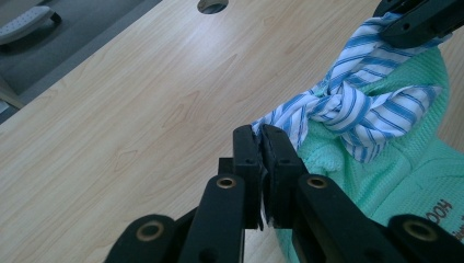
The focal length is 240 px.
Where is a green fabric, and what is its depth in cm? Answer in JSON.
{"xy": [409, 183], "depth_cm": 19.7}
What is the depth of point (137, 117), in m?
0.28
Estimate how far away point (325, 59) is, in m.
0.28
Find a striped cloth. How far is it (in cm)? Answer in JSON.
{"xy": [369, 118], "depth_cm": 10.5}
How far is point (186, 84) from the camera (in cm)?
29.7
